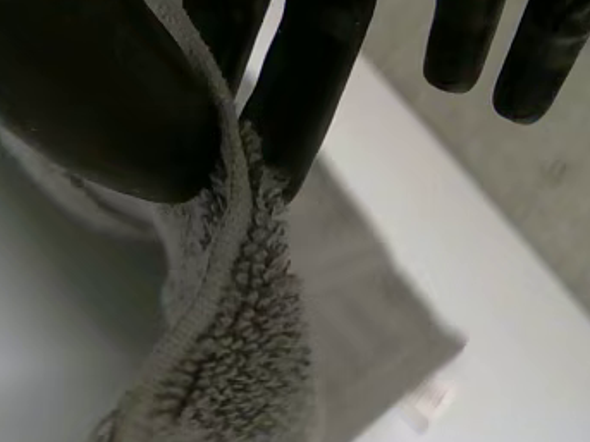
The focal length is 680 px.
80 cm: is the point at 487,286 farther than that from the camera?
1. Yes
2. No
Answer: 2. No
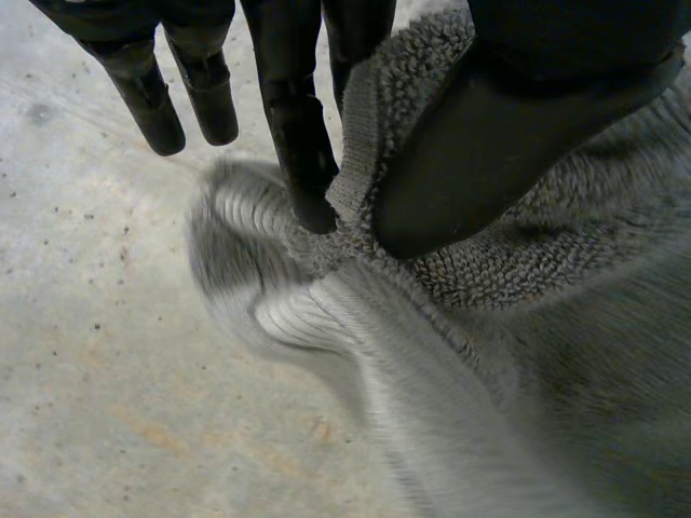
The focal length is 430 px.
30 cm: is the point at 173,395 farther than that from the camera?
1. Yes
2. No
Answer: 1. Yes
